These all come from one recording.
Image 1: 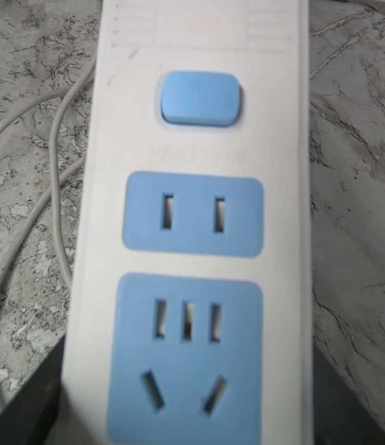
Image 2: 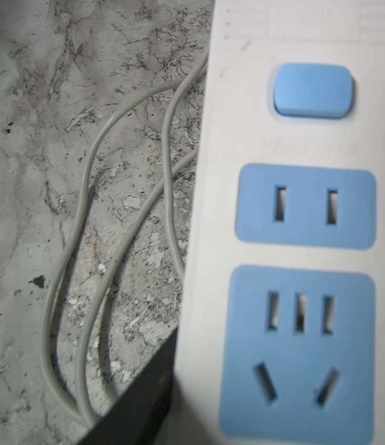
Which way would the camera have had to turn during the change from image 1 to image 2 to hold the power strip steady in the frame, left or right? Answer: right
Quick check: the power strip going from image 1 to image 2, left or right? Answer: right
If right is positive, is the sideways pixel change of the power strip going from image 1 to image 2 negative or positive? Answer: positive
